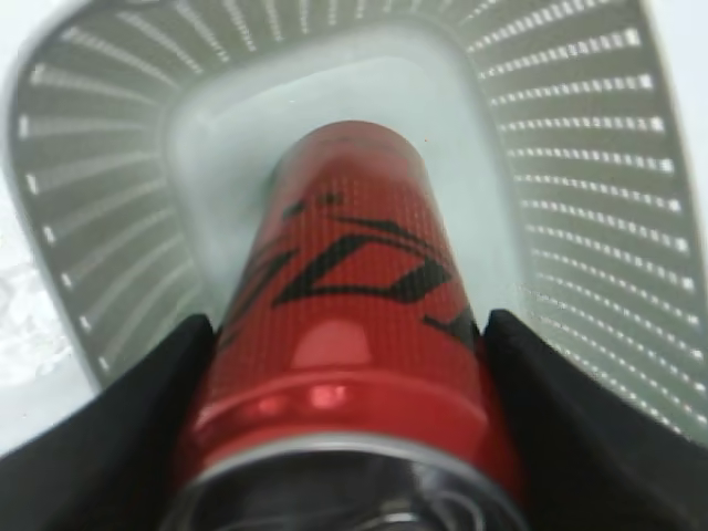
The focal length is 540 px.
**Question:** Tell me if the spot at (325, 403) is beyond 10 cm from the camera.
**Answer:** no

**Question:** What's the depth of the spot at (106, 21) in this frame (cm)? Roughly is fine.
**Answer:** 12 cm

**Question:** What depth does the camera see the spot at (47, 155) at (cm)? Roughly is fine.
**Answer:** 12 cm

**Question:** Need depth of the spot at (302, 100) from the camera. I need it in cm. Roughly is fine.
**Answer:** 20 cm

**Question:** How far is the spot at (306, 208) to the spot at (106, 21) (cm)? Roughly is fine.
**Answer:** 6 cm

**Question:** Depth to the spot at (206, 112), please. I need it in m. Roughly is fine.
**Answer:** 0.20 m

